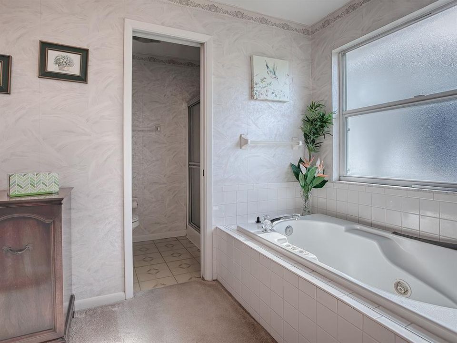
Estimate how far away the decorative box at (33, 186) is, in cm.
147.7
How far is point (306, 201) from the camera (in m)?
2.688
